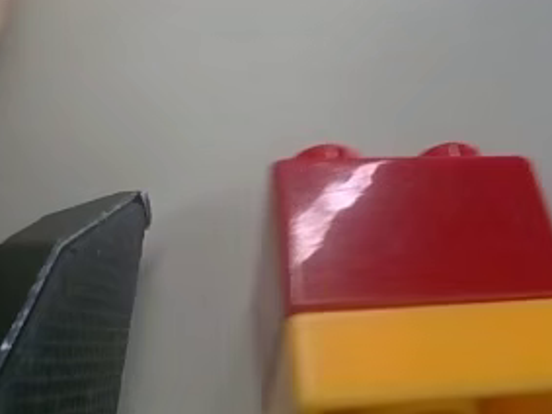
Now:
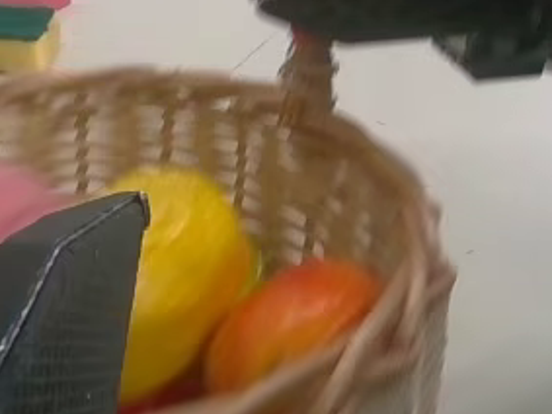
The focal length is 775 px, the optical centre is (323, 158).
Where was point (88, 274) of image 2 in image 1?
on the gripper
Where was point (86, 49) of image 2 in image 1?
out of view
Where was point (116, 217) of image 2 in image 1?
on the gripper
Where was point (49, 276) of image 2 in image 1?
on the gripper
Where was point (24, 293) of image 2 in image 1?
on the gripper
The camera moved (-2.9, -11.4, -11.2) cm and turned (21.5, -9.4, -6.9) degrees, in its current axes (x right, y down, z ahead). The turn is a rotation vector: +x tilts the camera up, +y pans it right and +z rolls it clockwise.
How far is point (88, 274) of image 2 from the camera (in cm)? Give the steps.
In image 1: it moves with the camera, so can't triangulate
Depth by eye ≈ 8.2 cm
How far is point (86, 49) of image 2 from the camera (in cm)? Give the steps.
In image 1: out of view, so can't triangulate
Depth by eye ≈ 59.6 cm
